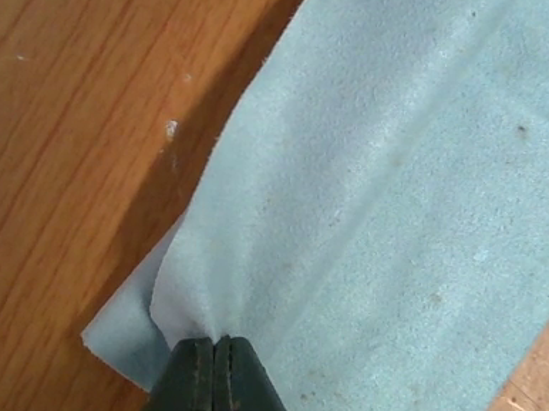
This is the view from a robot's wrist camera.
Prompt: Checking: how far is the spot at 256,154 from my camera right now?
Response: By my estimate, the spot at 256,154 is 10.3 cm from the camera.

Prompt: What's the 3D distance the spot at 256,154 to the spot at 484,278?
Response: The real-world distance between the spot at 256,154 and the spot at 484,278 is approximately 4.8 cm.

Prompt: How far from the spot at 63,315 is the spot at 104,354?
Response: As the crow flies, the spot at 104,354 to the spot at 63,315 is 1.2 cm.

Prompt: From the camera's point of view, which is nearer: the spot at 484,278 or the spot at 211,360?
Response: Comparing the spot at 484,278 and the spot at 211,360, the smaller distance from the camera belongs to the spot at 211,360.

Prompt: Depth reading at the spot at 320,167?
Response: The spot at 320,167 sits 10.3 cm from the camera.

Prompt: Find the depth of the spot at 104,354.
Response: Seen from the camera, the spot at 104,354 lies at a depth of 10.0 cm.

